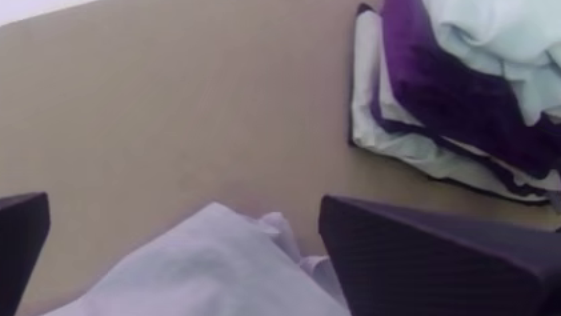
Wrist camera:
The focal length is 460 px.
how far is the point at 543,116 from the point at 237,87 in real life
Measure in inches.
11.7 inches

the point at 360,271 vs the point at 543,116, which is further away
The point at 543,116

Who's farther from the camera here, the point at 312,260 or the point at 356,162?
The point at 356,162

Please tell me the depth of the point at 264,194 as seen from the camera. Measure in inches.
15.8 inches

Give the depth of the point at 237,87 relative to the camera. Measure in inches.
17.0 inches

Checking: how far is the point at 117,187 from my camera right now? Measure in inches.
13.9 inches

